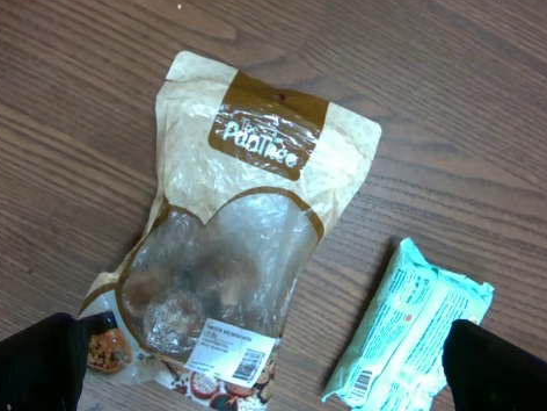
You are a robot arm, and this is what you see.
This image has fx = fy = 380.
Moving forward 40 cm along where it's aimed, does the hand stay short of the snack pouch located at (267, 150)?
[a] Yes
[b] No
Answer: [b] No
What do the fingertips have to move, sideways, up/down and forward/back, to reach the mint-green packet located at (388, 377)?
[a] left 8.9 cm, up 15.4 cm, forward 11.1 cm
[b] right 8.9 cm, up 15.4 cm, forward 11.1 cm
[c] left 8.9 cm, down 15.4 cm, forward 11.1 cm
[d] right 8.9 cm, down 15.4 cm, forward 11.1 cm
Answer: [d] right 8.9 cm, down 15.4 cm, forward 11.1 cm
What's the left-right separation from the fingertips to the snack pouch located at (267, 150)?
Answer: Right 0.4 cm.
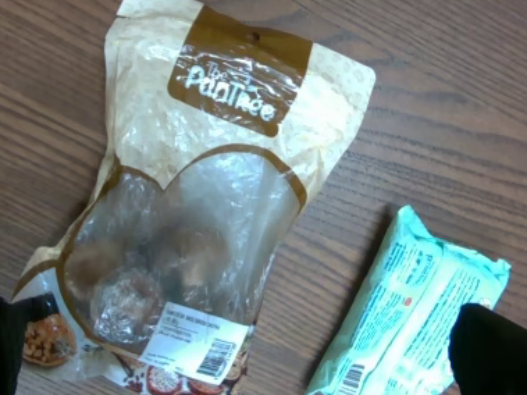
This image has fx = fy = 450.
Moving forward 11 cm along where it's aimed, does the hand stay short of the brown snack bag located at (238, 100)?
[a] No
[b] Yes
Answer: [b] Yes
What's the left-right separation from the fingertips to the brown snack bag located at (238, 100)?
Answer: Right 0.4 cm.
